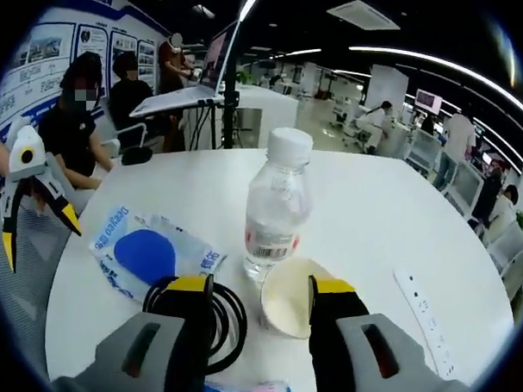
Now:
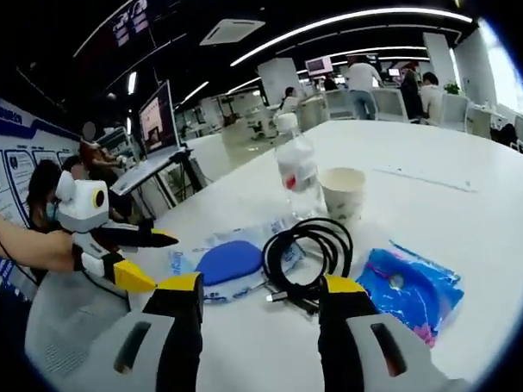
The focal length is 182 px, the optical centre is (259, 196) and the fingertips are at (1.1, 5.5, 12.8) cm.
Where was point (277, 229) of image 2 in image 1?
[207, 265]
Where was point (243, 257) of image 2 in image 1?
[156, 262]
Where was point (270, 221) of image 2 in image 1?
[213, 249]
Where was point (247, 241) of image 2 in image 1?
[174, 249]
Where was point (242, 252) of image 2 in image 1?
[159, 257]
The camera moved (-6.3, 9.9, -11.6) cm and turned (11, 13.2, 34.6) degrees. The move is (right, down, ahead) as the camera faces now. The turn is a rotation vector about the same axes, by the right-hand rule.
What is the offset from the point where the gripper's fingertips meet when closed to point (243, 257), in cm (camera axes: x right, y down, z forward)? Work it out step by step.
Same point in image 1: (156, 262)
Lens distortion: too large to triangulate
Depth: about 25.7 cm
Right of the camera: about -2.4 cm
Down from the camera: about 9.0 cm
Offset = (right, down, depth) - fingertips = (-2.4, 9.0, 25.7) - (1.1, 5.5, 12.8) = (-3.5, 3.5, 12.9) cm
Is that point where the fingertips would close? no
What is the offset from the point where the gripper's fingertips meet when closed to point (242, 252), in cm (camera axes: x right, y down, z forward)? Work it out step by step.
Same point in image 1: (159, 257)
Lens distortion: too large to triangulate
Depth: about 26.4 cm
Right of the camera: about -2.5 cm
Down from the camera: about 8.6 cm
Offset = (right, down, depth) - fingertips = (-2.5, 8.6, 26.4) - (1.1, 5.5, 12.8) = (-3.6, 3.1, 13.6) cm
Is that point where the fingertips would close? no
